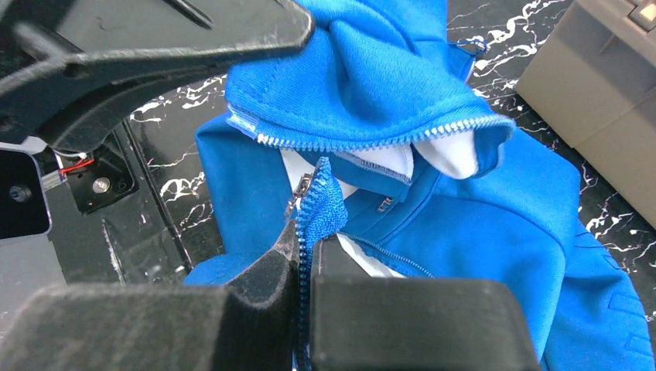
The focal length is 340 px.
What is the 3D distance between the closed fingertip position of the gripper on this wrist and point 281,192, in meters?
0.246

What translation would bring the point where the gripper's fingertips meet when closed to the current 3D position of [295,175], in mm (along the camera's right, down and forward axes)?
(-31, -33, 251)

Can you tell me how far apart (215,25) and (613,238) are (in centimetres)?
45.5

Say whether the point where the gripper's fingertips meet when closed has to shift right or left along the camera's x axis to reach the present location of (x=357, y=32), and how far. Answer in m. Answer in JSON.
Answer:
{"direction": "right", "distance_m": 0.019}

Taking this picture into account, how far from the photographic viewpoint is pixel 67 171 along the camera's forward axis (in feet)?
1.345

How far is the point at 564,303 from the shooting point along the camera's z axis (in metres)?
0.304

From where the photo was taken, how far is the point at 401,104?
0.117 meters

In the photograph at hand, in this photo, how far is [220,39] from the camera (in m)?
0.114

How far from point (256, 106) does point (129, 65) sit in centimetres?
4.5

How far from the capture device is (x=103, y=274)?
367 millimetres

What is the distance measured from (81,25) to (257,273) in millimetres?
105

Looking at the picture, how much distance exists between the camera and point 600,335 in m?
0.280

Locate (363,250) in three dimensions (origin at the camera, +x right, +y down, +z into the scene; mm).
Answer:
(36, 62, 339)

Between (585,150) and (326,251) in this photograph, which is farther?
(585,150)

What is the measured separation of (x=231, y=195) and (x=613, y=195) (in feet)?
1.453

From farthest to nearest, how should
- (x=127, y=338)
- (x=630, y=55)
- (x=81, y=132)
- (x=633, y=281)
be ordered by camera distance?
(x=633, y=281) > (x=630, y=55) > (x=81, y=132) > (x=127, y=338)

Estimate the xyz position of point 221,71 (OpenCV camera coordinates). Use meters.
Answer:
(-0.041, -0.045, 0.127)

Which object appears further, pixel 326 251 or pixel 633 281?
pixel 633 281

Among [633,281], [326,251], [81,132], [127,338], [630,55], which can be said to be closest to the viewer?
[127,338]

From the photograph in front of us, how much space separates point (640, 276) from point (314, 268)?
43.9 cm

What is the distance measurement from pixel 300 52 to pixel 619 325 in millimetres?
338

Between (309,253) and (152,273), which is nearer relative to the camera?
(309,253)

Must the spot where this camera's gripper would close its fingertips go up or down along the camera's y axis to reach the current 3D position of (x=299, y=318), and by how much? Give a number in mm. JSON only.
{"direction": "down", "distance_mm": 19}

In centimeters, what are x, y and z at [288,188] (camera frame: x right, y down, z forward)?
(-4.7, 0.0, 39.4)

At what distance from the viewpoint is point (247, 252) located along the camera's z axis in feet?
1.175

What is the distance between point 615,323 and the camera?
27.8cm

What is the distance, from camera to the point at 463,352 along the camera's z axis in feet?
0.097
